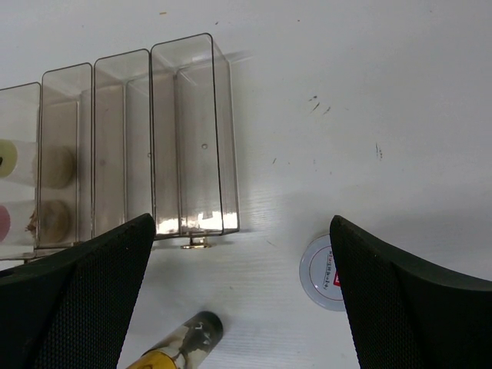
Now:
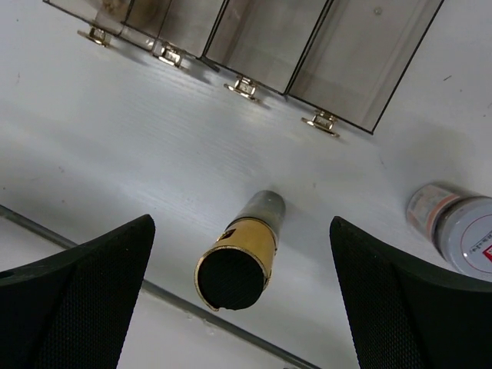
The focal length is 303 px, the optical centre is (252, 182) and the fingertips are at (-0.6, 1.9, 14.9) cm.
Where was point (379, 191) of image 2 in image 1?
[278, 266]
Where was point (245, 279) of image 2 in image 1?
out of view
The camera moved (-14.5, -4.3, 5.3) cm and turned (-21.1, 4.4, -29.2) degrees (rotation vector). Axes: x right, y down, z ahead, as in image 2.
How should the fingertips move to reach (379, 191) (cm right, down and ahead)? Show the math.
In image 1: (278, 266)
Lens distortion: small
With the camera's turn undone = (278, 266) rotated by (21.1, -4.4, 29.2) degrees = (240, 153)
Parallax in x = 240 - 379 = -139 px
Pixels from centre = 240 - 252 = -12 px
Depth = (focal length × move right - pixels from centre × move ahead) / parallax = (303 × (-14.5) - (-12) × 5.3) / (-139) = (-4393.5 - (-63.6)) / (-139) = -4329.9 / (-139) = 31.2 cm
Right of the camera = (x - centre x) × depth / focal length = (379 - 252) × 31.2 / 303 = 13.1 cm
Down from the camera = (y - centre y) × depth / focal length = (191 - 182) × 31.2 / 303 = 0.9 cm
From the fingertips = (right, down, depth) - fingertips = (13.1, 0.9, 31.2) - (-0.6, 1.9, 14.9) = (13.7, -1.0, 16.3) cm
Is that point where the fingertips would close? no
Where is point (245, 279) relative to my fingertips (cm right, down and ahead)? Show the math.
In image 1: out of view, so can't triangulate
Depth ≈ 16.9 cm
Right of the camera = (x - centre x) × depth / focal length = (245 - 252) × 16.9 / 303 = -0.4 cm
Down from the camera = (y - centre y) × depth / focal length = (279 - 182) × 16.9 / 303 = 5.4 cm
From the fingertips = (right, down, depth) - fingertips = (-0.4, 5.4, 16.9) - (-0.6, 1.9, 14.9) = (0.2, 3.5, 2.0) cm
Is that point where the fingertips would close? no
